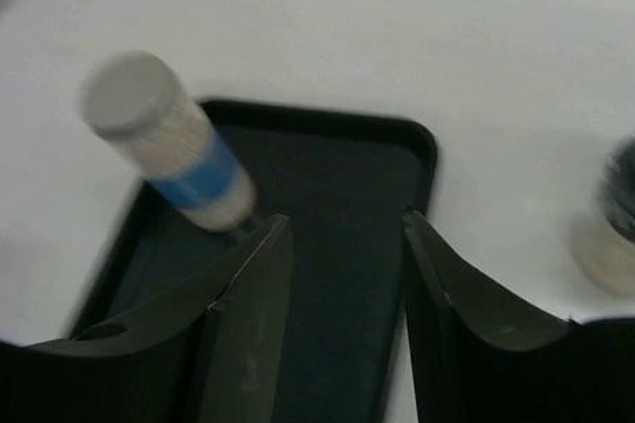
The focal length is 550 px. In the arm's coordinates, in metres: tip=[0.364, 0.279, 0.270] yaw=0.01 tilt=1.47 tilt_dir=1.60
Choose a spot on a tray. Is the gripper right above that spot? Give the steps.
Tray: at (343, 174)
Going straight down, the gripper lands at: (430, 393)
Gap right in the image ≈ -0.056 m
Gap up in the image ≈ 0.168 m
Image right, in the arm's axes = (cos(yaw), sin(yaw)) = (cos(0.01), sin(0.01)) = (1.000, 0.010)
Image up, in the arm's axes = (-sin(yaw), cos(yaw)) = (-0.010, 1.000)
Move = gap right · image right + gap up · image up = -0.056 · (1.000, 0.010) + 0.168 · (-0.010, 1.000) = (-0.058, 0.167) m
New position = tip + move = (0.364, 0.279) + (-0.058, 0.167) = (0.306, 0.446) m
Distance to move = √((-0.058)² + 0.167²) = 0.177 m
Lined up (within 0.02 m)? 0.177 ≥ 0.02, so no
